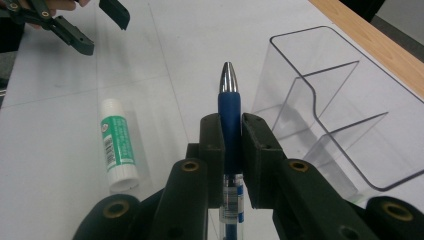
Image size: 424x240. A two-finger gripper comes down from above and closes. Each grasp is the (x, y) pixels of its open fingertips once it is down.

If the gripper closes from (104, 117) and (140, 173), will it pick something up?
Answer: No

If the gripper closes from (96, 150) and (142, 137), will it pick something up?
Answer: Yes

